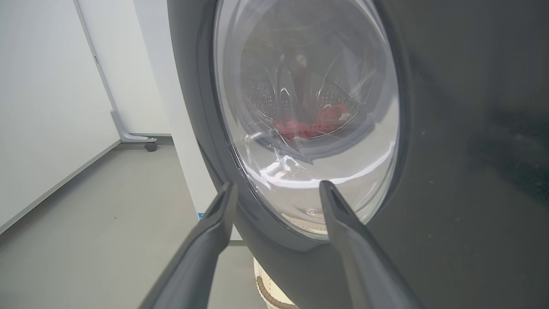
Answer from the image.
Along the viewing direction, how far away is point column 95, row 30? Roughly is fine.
83 centimeters
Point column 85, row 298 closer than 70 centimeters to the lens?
yes
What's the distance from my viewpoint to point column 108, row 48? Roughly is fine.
87 centimeters
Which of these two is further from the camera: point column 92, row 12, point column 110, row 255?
point column 92, row 12
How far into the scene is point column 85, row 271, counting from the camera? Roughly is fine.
45 centimeters
